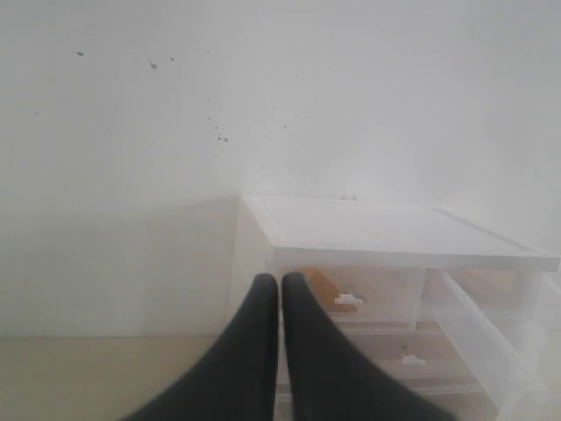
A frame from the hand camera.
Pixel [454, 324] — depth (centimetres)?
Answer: 50.9 centimetres
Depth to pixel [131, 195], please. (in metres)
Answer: 0.615 metres
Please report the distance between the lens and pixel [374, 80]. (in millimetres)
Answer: 653 millimetres
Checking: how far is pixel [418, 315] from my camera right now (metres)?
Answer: 0.497 metres
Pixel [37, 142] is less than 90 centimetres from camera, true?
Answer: yep
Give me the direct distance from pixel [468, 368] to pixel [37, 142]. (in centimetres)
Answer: 61.7 centimetres
